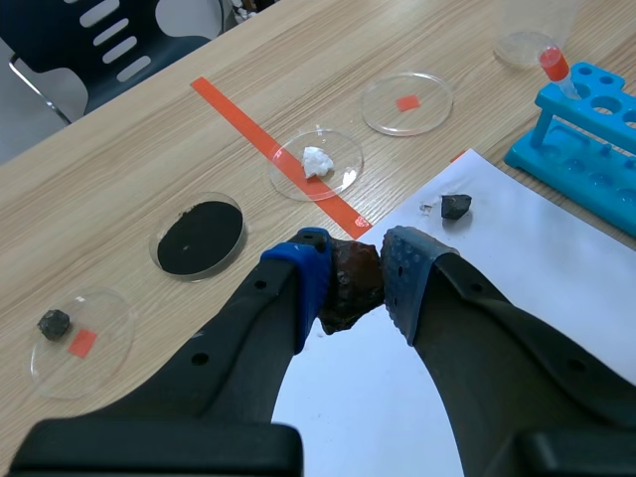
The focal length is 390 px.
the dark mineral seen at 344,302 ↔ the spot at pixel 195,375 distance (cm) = 8
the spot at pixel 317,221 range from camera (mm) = 346
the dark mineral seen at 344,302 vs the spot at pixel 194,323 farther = spot at pixel 194,323
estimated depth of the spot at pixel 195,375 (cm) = 7
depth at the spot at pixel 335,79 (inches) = 17
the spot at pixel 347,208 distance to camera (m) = 0.35
